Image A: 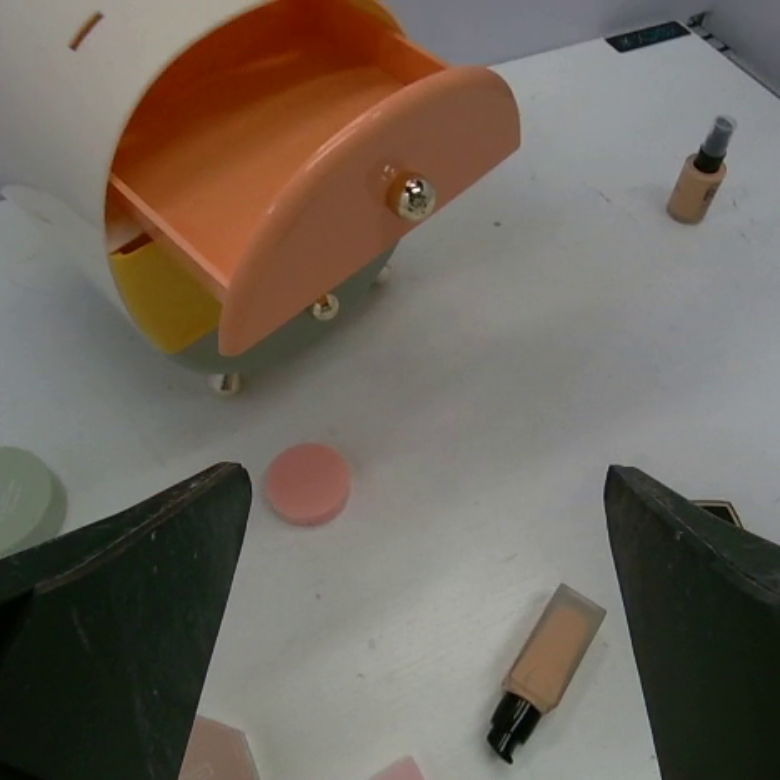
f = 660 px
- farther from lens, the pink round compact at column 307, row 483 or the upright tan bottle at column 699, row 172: The upright tan bottle
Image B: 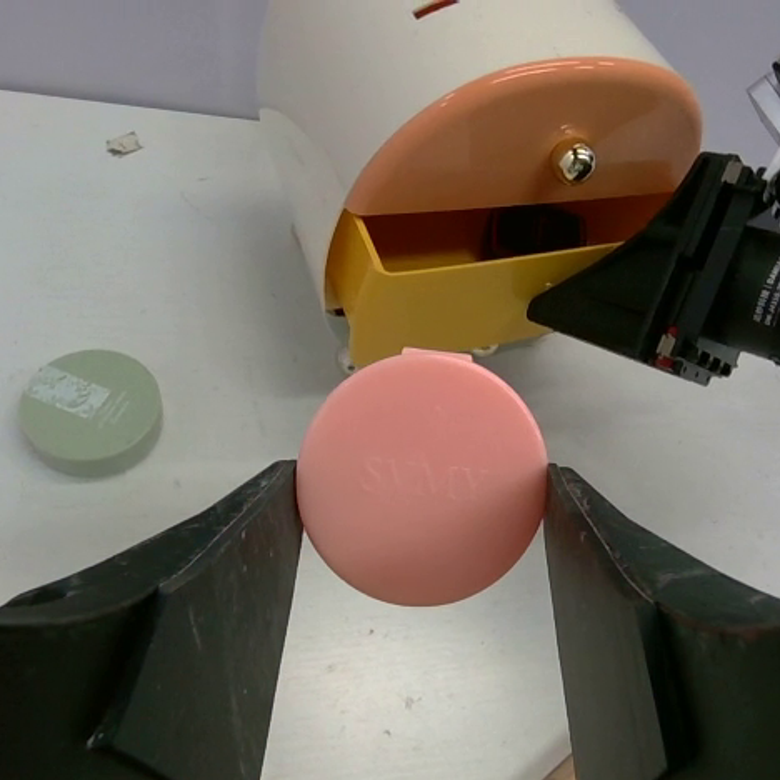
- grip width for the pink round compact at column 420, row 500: 5.5 centimeters
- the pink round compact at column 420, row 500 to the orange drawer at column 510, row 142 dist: 22.1 centimeters
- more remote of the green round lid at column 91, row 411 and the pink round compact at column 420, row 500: The green round lid
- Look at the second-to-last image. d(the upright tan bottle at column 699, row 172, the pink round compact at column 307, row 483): 42.2 centimeters
